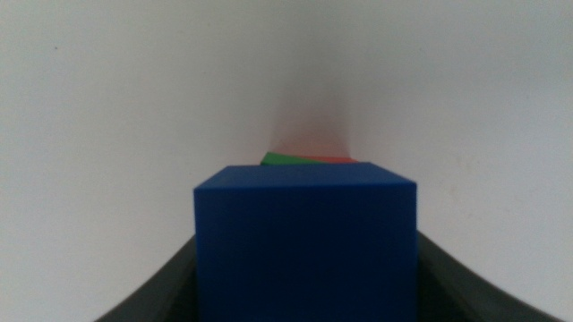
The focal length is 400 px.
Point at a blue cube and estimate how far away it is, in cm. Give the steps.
Location: (307, 250)
Edges: (196, 242), (415, 242)
Apparent size = 415 - 196 = 219 px
True size: about 5.2 cm
Depth = focal length * true size / apparent size = 400 * 5.2 / 219 = 9.5 cm
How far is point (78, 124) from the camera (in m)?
0.242
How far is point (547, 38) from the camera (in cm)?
22.9
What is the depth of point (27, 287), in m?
0.251
